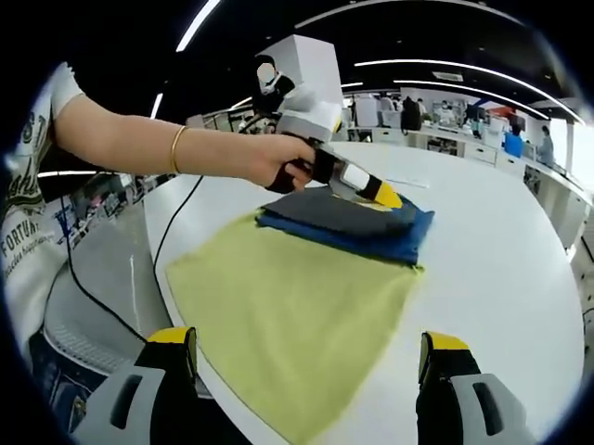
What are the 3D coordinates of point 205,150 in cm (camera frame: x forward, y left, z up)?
(18.1, 10.9, 9.9)

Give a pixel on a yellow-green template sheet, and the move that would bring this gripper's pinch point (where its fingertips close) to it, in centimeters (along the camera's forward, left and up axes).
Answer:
(278, 306), offset (8.7, 4.1, -2.0)

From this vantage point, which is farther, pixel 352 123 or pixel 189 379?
pixel 352 123

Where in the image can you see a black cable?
(170,223)

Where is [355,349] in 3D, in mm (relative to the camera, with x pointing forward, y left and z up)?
(157, -47, -100)

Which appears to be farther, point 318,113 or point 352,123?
point 352,123

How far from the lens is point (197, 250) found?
34.3cm

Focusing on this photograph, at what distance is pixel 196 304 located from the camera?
23.5cm

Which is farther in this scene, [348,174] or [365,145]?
[365,145]

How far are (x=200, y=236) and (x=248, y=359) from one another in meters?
0.311

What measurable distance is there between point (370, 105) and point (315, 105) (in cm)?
246.9

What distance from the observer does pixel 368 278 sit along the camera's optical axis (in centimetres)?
22.3

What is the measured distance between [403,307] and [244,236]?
0.280m

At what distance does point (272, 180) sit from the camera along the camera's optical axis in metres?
0.214

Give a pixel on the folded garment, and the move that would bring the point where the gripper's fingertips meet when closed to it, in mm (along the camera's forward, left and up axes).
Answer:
(357,227), offset (185, -75, 76)

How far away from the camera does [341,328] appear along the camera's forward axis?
0.177 m

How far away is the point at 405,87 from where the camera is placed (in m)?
3.978

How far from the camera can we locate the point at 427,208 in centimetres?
34.4

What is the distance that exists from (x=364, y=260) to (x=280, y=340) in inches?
5.90

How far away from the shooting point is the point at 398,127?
73.44 inches
